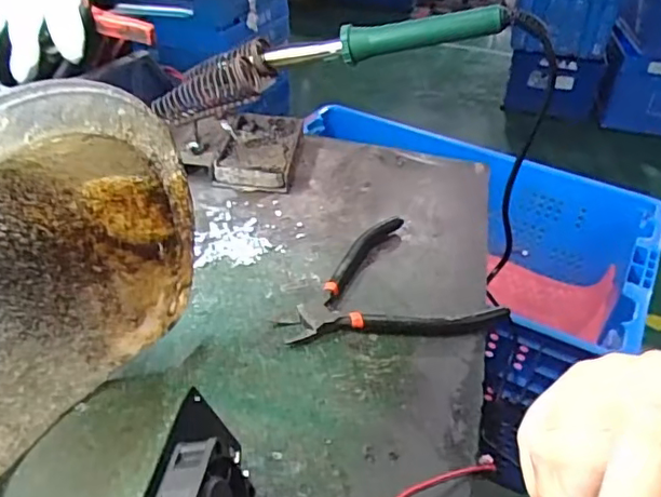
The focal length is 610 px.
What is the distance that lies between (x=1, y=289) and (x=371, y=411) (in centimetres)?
21.6

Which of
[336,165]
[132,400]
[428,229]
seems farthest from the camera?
[336,165]

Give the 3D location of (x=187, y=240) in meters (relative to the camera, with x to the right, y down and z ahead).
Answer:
(-0.080, -0.005, 0.344)

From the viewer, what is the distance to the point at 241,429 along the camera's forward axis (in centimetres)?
33.1

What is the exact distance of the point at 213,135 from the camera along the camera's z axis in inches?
22.49

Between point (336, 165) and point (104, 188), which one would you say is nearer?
point (104, 188)

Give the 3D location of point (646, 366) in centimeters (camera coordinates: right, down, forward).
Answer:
(11.7, 4.4, 22.8)

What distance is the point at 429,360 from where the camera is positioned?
0.382m

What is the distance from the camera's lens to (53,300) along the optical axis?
34.3 cm

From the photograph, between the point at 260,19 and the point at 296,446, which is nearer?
the point at 296,446

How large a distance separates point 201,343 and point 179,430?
0.108 meters

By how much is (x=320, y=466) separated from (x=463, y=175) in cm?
36.4

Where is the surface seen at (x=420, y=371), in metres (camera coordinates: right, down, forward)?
(0.055, 0.075, 0.375)

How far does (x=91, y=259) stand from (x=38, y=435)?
0.095m

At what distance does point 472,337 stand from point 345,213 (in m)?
0.165

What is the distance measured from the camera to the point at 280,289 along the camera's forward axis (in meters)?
0.429

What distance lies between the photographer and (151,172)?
297mm

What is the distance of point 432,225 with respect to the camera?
51.2 cm

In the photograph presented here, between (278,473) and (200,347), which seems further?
(200,347)

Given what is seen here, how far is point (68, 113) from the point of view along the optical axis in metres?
0.229

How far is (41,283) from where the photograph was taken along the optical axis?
0.340 meters

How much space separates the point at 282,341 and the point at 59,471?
0.142m

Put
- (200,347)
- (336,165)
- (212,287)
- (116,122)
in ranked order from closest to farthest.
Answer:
(116,122) → (200,347) → (212,287) → (336,165)
